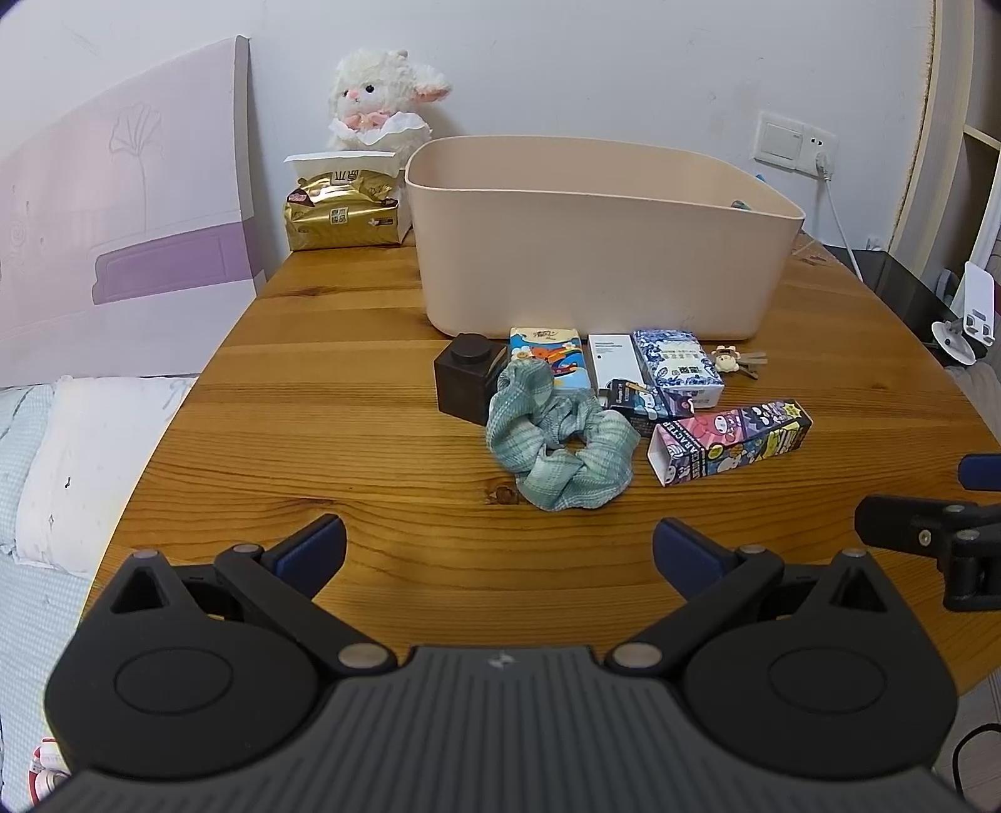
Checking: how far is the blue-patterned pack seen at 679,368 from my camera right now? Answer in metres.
0.289

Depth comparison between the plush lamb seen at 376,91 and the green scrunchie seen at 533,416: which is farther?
plush lamb

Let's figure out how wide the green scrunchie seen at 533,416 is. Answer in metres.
0.078

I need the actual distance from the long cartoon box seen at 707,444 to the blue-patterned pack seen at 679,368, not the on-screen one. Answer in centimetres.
6.7

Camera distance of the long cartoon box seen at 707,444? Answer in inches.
9.4

